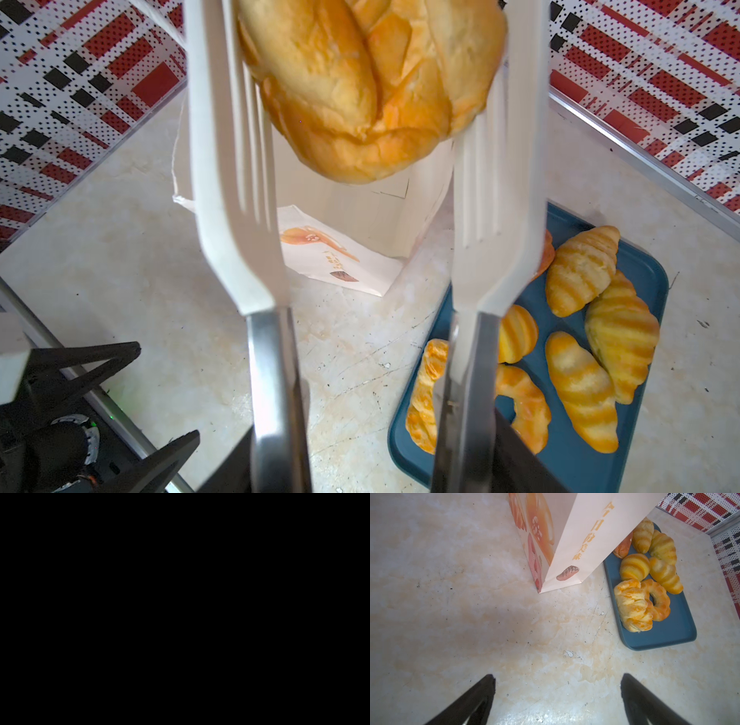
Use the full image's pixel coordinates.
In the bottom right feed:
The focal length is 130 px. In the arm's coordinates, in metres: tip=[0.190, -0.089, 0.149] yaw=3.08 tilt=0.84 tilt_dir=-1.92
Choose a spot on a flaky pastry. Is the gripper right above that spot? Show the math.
Flaky pastry: at (632, 605)
Where the gripper would land: (530, 666)
Offset right in the image ~ 0.203 m
Offset up in the image ~ 0.111 m
Image right, in the arm's axes = (cos(yaw), sin(yaw)) = (cos(3.08), sin(3.08)) = (-0.998, 0.062)
Image up, in the arm's axes = (-sin(yaw), cos(yaw)) = (-0.062, -0.998)
Move = offset right * image right + offset up * image up = 0.203 * (-0.998, 0.062) + 0.111 * (-0.062, -0.998) = (-0.209, -0.098) m
Target = tip + move = (0.190, -0.089) + (-0.209, -0.098) = (-0.019, -0.187) m
Distance to move = sqrt((-0.209)**2 + (-0.098)**2) = 0.231 m
Lined up (within 0.02 m)? 0.231 >= 0.02, so no
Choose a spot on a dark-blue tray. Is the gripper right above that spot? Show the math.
Dark-blue tray: at (660, 634)
Where the gripper would land: (530, 666)
Offset right in the image ~ 0.325 m
Offset up in the image ~ 0.064 m
Image right, in the arm's axes = (cos(yaw), sin(yaw)) = (cos(3.08), sin(3.08)) = (-0.998, 0.062)
Image up, in the arm's axes = (-sin(yaw), cos(yaw)) = (-0.062, -0.998)
Move = offset right * image right + offset up * image up = 0.325 * (-0.998, 0.062) + 0.064 * (-0.062, -0.998) = (-0.328, -0.044) m
Target = tip + move = (0.190, -0.089) + (-0.328, -0.044) = (-0.138, -0.133) m
Distance to move = sqrt((-0.328)**2 + (-0.044)**2) = 0.331 m
Lined up (within 0.02 m)? 0.331 >= 0.02, so no
